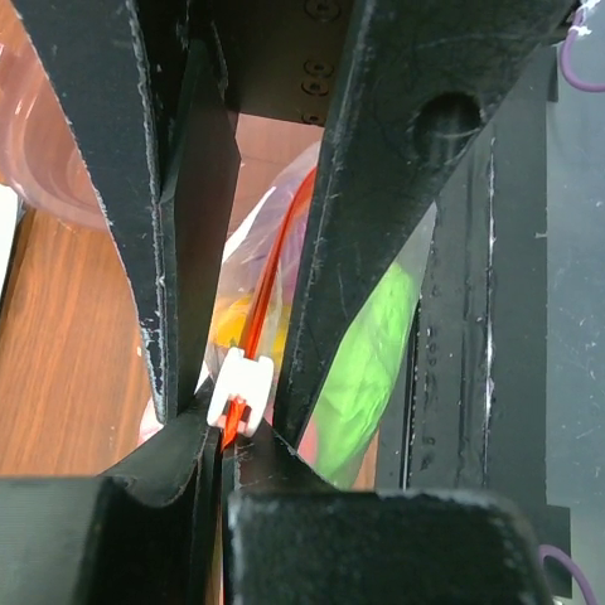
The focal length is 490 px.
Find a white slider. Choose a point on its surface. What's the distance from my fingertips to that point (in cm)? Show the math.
Where the fingertips would meet: at (229, 387), depth ~ 14.8 cm
White slider: at (246, 378), depth ~ 10.0 cm
Ahead = object depth - fingertip depth = 10.0 - 14.8 = -4.8 cm
Right of the fingertips ~ 0.6 cm
Down from the fingertips ~ -1.0 cm
Total distance = sqrt(ahead**2 + right**2 + down**2) = sqrt((-4.8)**2 + 0.6**2 + (-1.0)**2) = 4.9 cm
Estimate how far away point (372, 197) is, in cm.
7.2
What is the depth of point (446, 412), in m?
0.42
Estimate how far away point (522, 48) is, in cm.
5.5
